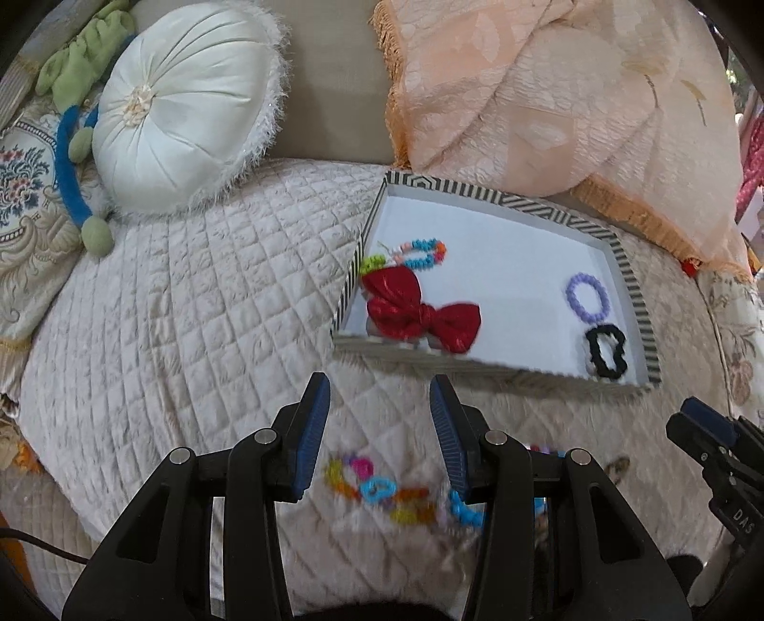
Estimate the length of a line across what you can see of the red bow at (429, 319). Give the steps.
Real size ≈ 10.6 cm
Endpoints: (363, 283), (472, 342)
Size in pixels = √((472 − 363)² + (342 − 283)²) = 124 px
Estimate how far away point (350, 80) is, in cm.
34.0
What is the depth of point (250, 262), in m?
0.30
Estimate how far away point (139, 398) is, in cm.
20.2
